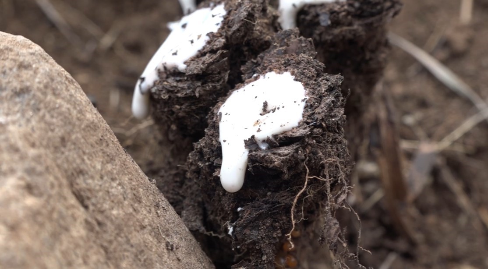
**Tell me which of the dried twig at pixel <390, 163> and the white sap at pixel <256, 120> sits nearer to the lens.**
The nearer one is the white sap.

